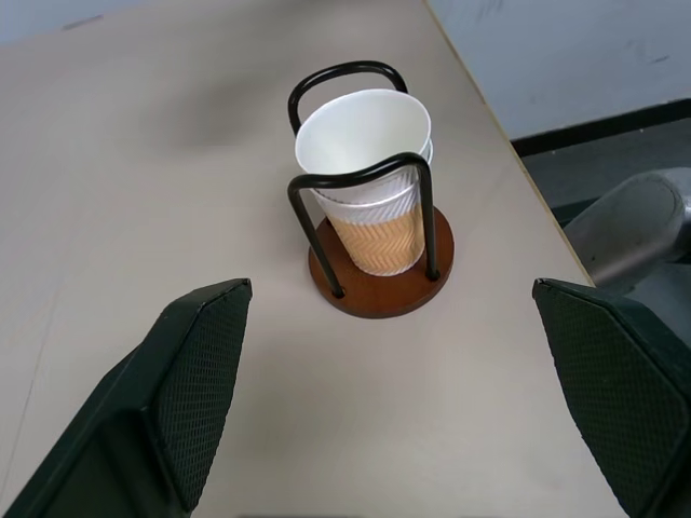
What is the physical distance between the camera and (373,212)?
22.3cm

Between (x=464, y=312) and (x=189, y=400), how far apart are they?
9.06 inches

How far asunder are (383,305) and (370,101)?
0.126m

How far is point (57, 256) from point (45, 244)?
0.025 metres

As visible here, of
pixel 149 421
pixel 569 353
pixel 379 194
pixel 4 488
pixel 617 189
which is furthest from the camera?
pixel 617 189

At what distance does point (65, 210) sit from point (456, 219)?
365 mm

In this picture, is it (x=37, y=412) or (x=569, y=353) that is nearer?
(x=569, y=353)

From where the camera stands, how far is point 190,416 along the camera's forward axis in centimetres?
6.9

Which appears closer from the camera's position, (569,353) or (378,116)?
(569,353)

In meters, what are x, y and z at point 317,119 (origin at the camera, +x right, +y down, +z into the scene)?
(-0.016, -0.080, 0.239)

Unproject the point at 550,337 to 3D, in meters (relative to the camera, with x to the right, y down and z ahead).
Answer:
(0.047, 0.018, 0.098)

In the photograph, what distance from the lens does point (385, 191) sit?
0.211m

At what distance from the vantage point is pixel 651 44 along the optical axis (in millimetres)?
993

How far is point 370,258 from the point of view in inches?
10.63

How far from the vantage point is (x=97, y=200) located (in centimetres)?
40.5

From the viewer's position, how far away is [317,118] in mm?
239

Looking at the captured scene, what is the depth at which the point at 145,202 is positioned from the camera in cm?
38.8

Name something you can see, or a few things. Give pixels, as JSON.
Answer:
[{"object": "wire cup holder", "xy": [381, 300]}]
